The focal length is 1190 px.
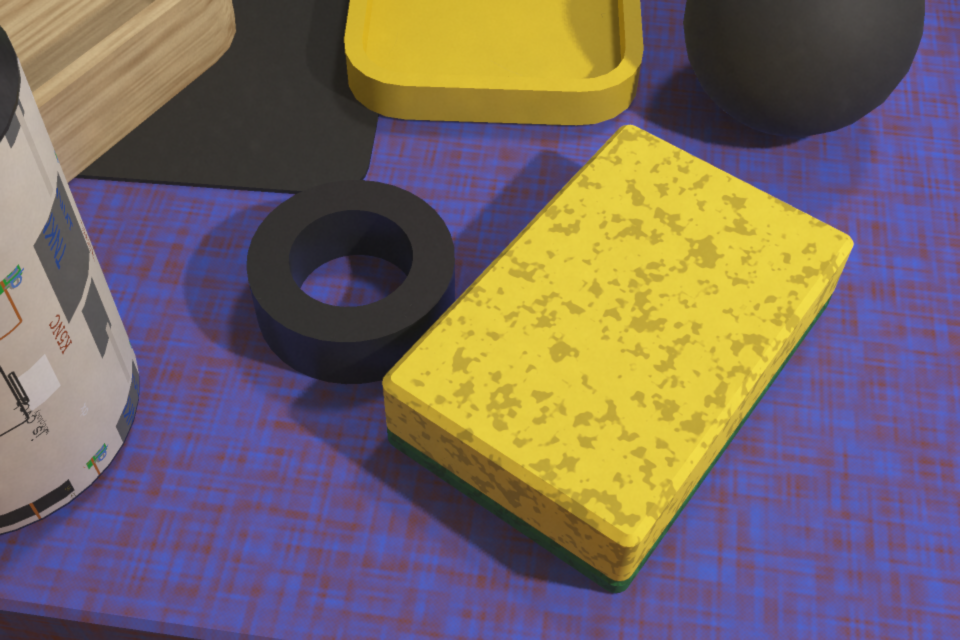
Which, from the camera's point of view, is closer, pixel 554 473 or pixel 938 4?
pixel 554 473

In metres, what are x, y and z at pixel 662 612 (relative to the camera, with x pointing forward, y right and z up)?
(0.271, 0.042, -0.067)

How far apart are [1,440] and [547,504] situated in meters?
0.117

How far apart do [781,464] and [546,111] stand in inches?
5.04

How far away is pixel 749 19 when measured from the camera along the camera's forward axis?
31.5 cm

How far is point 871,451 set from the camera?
29.6 centimetres

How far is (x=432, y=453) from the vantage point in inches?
11.08

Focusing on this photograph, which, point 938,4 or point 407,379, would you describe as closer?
point 407,379

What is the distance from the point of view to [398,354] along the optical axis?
0.300 metres

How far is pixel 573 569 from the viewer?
0.276 metres

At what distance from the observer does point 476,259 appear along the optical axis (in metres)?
0.330

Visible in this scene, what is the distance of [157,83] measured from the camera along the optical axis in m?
0.354

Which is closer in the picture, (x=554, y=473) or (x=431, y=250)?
(x=554, y=473)

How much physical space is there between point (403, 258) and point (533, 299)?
4.9 centimetres

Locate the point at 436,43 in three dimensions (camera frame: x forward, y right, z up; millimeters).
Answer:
(375, -14, 87)

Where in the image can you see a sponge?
(614, 351)

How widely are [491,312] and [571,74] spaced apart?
0.374 ft

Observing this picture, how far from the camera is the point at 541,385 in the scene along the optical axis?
10.75 inches
